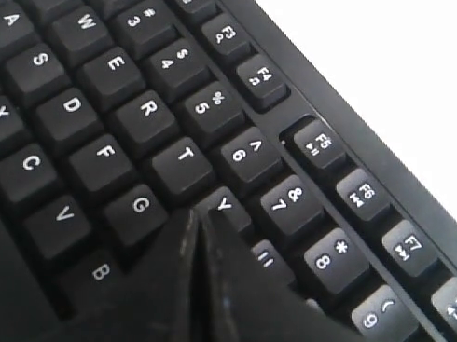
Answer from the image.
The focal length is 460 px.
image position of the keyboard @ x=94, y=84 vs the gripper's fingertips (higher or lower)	Higher.
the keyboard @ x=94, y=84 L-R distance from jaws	Left by 31 millimetres.
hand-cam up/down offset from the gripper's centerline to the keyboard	Up by 39 millimetres.
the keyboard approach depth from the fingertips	39 millimetres.
